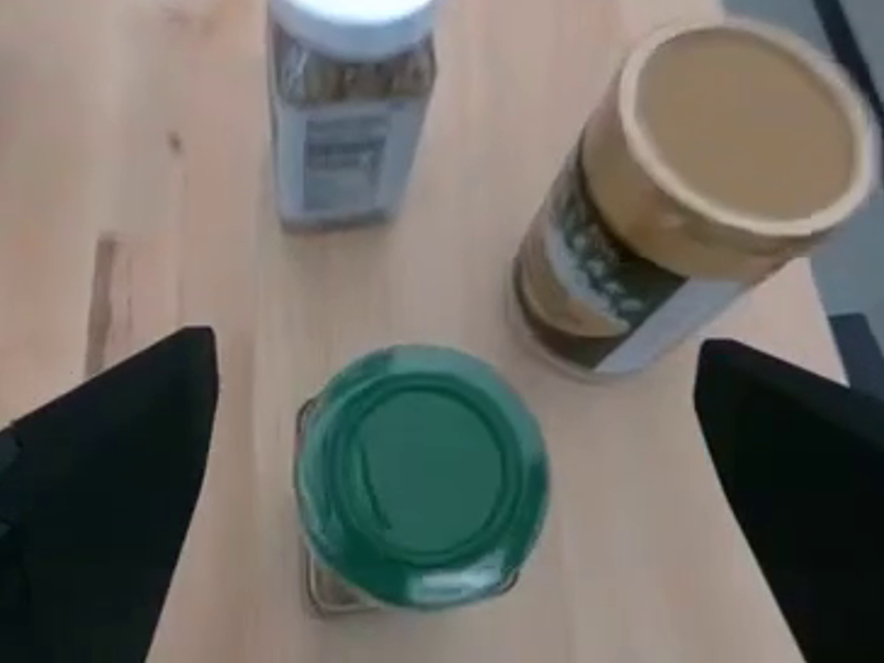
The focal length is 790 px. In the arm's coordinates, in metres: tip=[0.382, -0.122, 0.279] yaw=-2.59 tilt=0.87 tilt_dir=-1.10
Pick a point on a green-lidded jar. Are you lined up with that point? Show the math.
Green-lidded jar: at (418, 472)
Spot straight below the gripper: (428, 430)
Gap right in the picture ≈ -0.002 m
Gap up in the picture ≈ -0.007 m
Picture right, in the arm's axes = (cos(yaw), sin(yaw)) = (cos(-2.59), sin(-2.59)) = (-0.852, -0.524)
Picture up, in the arm's axes = (-sin(yaw), cos(yaw)) = (0.524, -0.852)
Move = gap right × picture right + gap up × picture up = -0.002 × (-0.852, -0.524) + (-0.007) × (0.524, -0.852) = (-0.002, 0.007) m
New position = tip + move = (0.382, -0.122) + (-0.002, 0.007) = (0.380, -0.115) m
Distance to move = √((-0.002)² + 0.007²) = 0.007 m
Lined up (within 0.02 m)? 0.007 < 0.02, so yes
